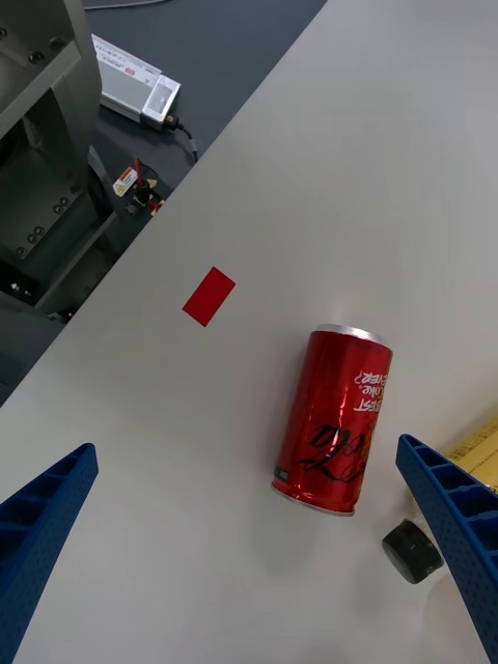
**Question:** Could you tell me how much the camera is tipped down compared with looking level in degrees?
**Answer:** 75°.

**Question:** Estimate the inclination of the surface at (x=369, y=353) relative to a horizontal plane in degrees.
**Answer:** 1°.

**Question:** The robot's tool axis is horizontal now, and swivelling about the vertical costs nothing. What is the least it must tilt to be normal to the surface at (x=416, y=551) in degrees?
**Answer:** 55°.

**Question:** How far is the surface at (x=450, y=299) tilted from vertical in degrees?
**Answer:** 90°.

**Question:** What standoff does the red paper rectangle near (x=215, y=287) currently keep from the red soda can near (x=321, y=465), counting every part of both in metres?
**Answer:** 0.057 meters.

